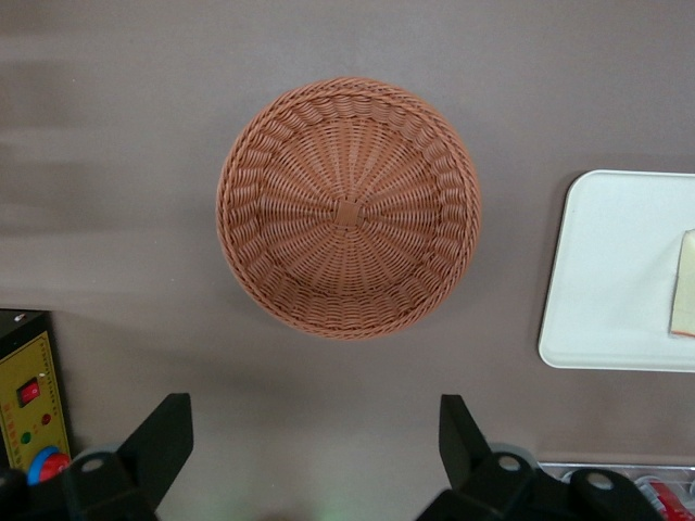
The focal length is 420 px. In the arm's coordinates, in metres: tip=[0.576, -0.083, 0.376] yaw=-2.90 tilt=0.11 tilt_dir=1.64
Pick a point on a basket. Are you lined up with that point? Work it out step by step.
Basket: at (348, 206)
Spot straight below the gripper: (343, 229)
Error right in the picture ~ 0.005 m
Error up in the picture ~ 0.026 m
Picture right, in the arm's axes = (cos(yaw), sin(yaw)) = (cos(-2.90), sin(-2.90)) = (-0.971, -0.239)
Picture up, in the arm's axes = (-sin(yaw), cos(yaw)) = (0.239, -0.971)
Move = error right * picture right + error up * picture up = 0.005 * (-0.971, -0.239) + 0.026 * (0.239, -0.971) = (0.001, -0.026) m
Goal = tip + move = (0.576, -0.083) + (0.001, -0.026) = (0.577, -0.109) m
Distance to move = sqrt(0.001**2 + (-0.026)**2) = 0.026 m
Lined up (within 0.02 m)? 0.026 >= 0.02, so no
